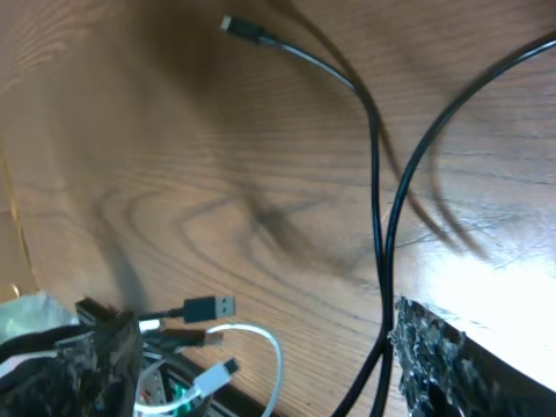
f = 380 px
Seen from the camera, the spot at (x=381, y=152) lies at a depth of 21.0 centimetres.
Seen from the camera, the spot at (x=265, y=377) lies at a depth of 33.5 centimetres.
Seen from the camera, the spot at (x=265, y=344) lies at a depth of 32.4 centimetres.
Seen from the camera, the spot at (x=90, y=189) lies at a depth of 51.0 centimetres.
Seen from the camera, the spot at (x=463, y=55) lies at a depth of 17.2 centimetres.
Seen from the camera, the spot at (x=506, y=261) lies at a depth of 18.1 centimetres.
